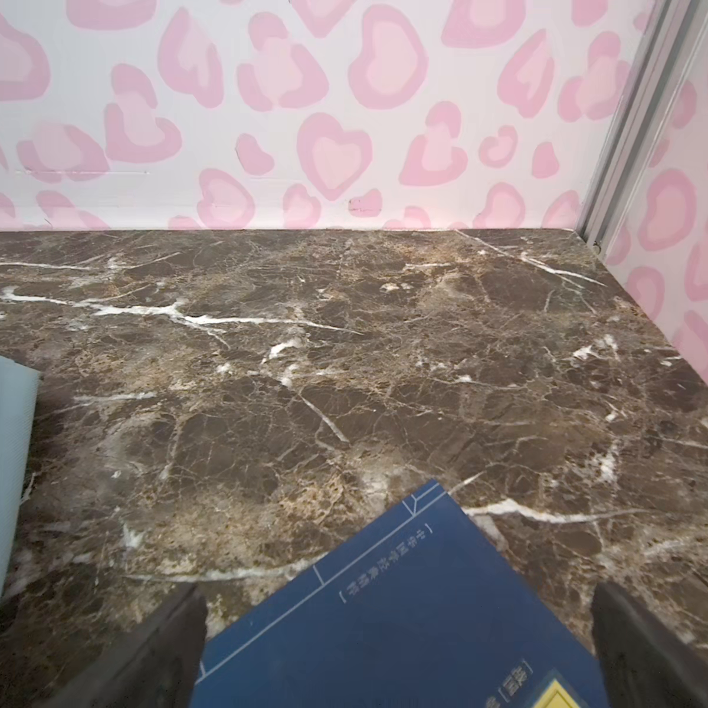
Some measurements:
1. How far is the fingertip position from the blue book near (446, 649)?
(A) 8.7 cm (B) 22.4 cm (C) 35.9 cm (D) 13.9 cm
A
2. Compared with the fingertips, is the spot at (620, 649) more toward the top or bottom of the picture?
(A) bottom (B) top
A
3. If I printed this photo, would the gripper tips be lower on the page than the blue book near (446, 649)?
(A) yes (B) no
B
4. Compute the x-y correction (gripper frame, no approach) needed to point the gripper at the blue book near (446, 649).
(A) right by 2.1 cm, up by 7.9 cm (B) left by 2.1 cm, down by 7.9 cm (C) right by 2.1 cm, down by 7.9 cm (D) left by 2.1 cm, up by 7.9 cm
C
